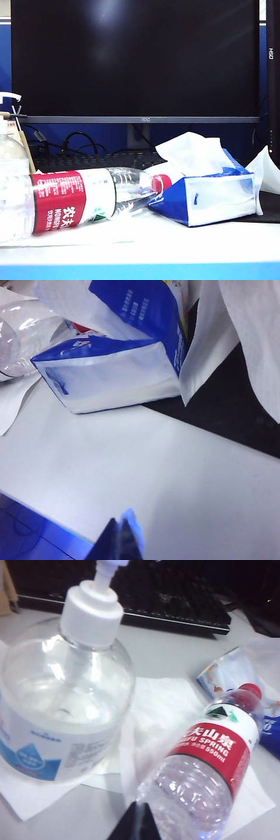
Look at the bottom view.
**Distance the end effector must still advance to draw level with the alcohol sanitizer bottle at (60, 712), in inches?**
2.4 inches

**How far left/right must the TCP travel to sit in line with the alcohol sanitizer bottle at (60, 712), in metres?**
0.049 metres left

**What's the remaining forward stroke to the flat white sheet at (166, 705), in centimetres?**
20.4 centimetres

